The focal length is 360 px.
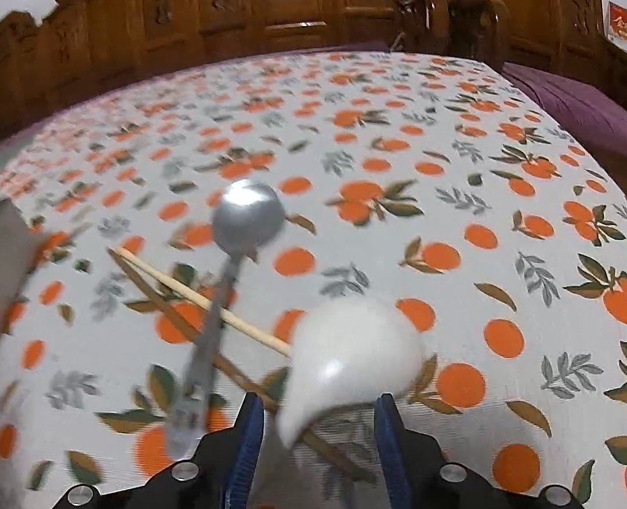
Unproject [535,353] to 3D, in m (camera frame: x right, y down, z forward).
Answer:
(0.104, 0.042, 0.138)

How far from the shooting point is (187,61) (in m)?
1.10

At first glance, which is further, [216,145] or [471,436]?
[216,145]

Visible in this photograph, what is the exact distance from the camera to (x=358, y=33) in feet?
3.35

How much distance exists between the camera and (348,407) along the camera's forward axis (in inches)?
4.95

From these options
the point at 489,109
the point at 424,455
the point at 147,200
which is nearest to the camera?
the point at 424,455

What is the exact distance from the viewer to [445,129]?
0.30m

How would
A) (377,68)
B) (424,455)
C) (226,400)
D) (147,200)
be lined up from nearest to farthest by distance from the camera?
(424,455), (226,400), (147,200), (377,68)

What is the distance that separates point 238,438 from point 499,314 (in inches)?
5.25

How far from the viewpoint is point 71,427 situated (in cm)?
12.9

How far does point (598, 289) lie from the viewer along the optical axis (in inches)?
6.35

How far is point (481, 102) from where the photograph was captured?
0.36m

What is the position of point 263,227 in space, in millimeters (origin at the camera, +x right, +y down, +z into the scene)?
(-28, -16, 204)

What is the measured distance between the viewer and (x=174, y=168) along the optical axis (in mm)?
289

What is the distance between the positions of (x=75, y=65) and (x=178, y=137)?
4.325 feet

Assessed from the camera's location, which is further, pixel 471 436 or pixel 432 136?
pixel 432 136

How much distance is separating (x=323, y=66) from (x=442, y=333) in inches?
18.31

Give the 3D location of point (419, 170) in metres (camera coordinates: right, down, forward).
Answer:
(0.077, -0.064, 0.250)

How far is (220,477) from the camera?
2.76 inches

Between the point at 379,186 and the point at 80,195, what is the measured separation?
0.27 meters

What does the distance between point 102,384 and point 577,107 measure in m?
0.96

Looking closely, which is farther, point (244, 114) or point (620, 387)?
point (244, 114)

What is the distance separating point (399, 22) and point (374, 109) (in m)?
0.91
